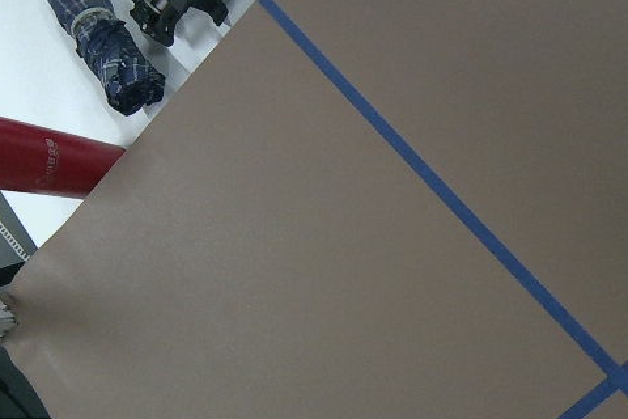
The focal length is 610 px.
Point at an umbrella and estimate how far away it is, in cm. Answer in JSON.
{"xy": [134, 84], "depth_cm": 60.8}
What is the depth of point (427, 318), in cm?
44.4
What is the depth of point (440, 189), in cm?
44.6
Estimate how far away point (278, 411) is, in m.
0.479
